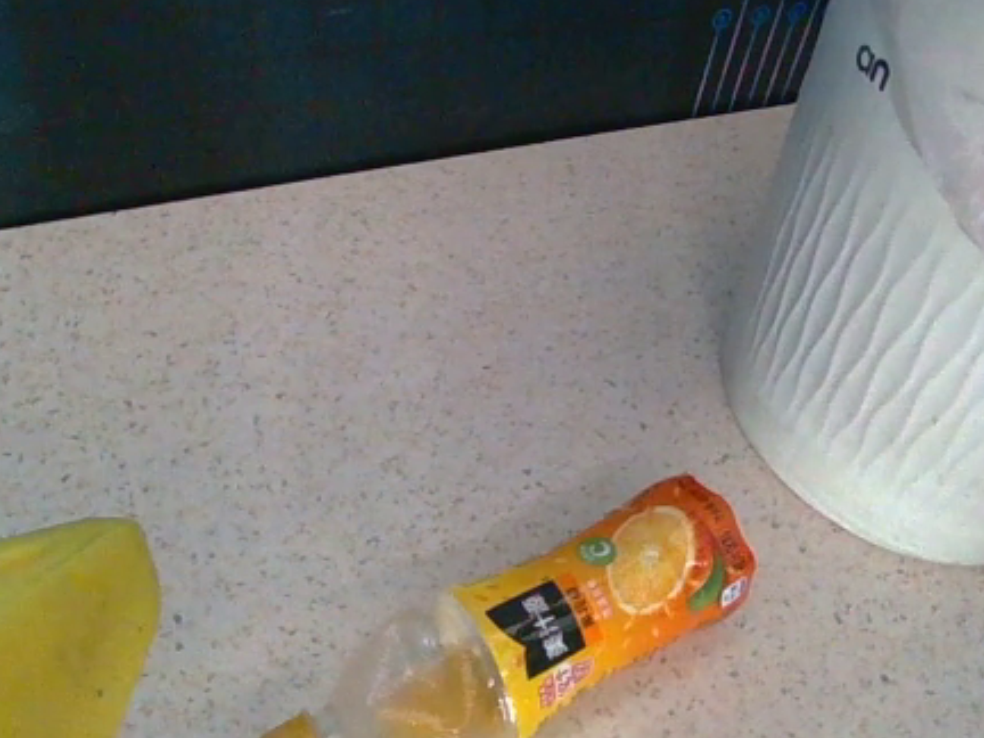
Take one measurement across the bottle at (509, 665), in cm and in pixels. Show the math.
Physical size ≈ 5.6 cm
Opposite edges: (466, 586), (541, 722)
Size in the image = sqrt((541 - 466)^2 + (722 - 586)^2) = 155 px
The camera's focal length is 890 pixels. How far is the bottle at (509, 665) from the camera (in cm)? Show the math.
Depth = focal length * physical size / size in the image = 890 * 5.6 / 155 = 32.2 cm
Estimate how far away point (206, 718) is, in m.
0.34
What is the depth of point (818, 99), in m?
0.38
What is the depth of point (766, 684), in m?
0.39
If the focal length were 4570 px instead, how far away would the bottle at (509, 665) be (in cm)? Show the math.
Depth = focal length * physical size / size in the image = 4570 * 5.6 / 155 = 165.1 cm
